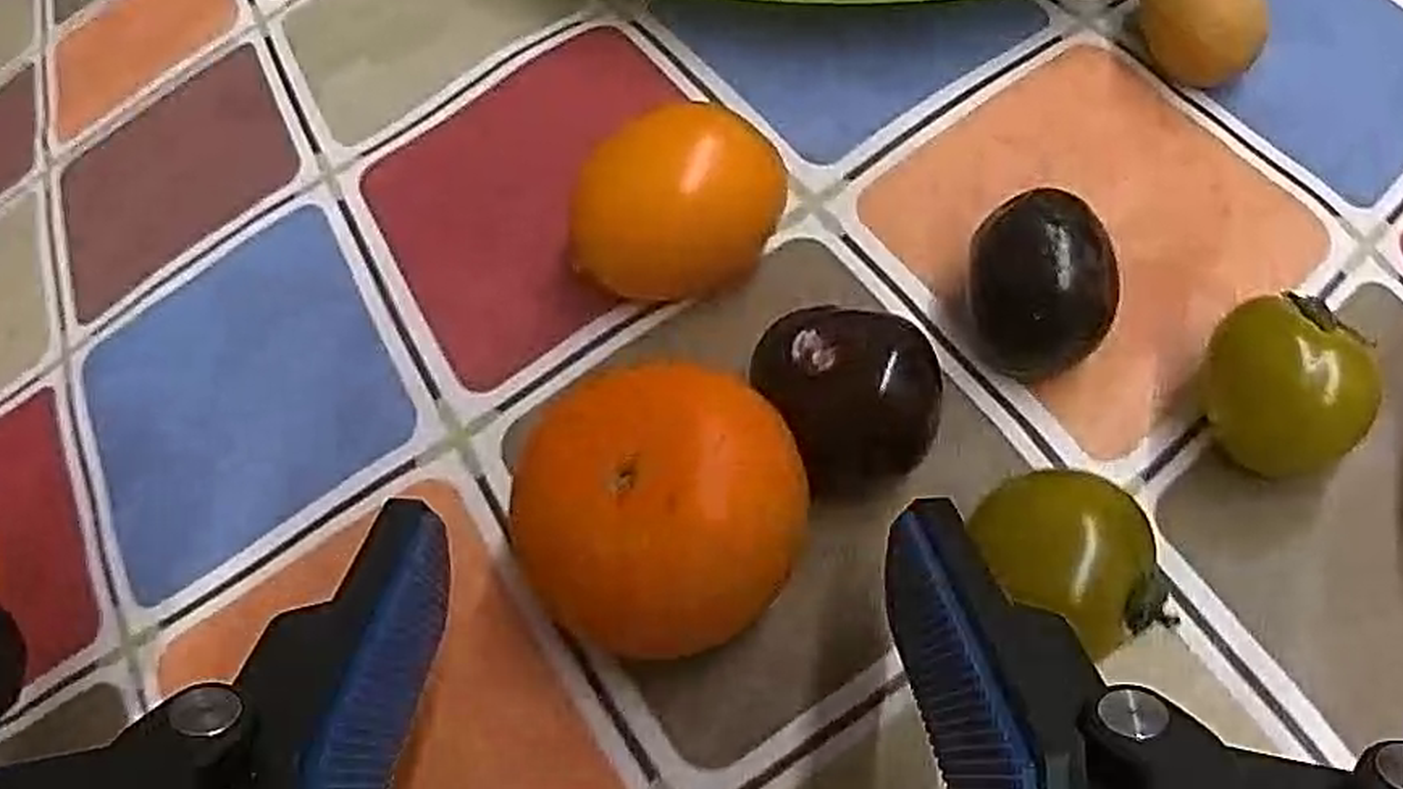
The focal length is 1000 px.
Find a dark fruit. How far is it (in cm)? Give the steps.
Position in the image: (854, 381)
Edges: (809, 308), (905, 473)
Span in the image = sqrt((905 - 809)**2 + (473 - 308)**2) = 191 px
Physical span ~ 2.6 cm
Distance = focal length * physical span / span in the image = 1000 * 2.6 / 191 = 13.6 cm
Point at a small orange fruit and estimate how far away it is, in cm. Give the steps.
Position in the image: (656, 497)
Edges: (509, 512), (806, 512)
Span in the image = 806 - 509 = 297 px
Physical span ~ 3.7 cm
Distance = focal length * physical span / span in the image = 1000 * 3.7 / 297 = 12.5 cm
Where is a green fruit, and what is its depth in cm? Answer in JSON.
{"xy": [1284, 381], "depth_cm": 11.6}
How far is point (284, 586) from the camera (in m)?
0.15
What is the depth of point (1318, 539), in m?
0.12
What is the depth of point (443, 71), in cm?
21.8
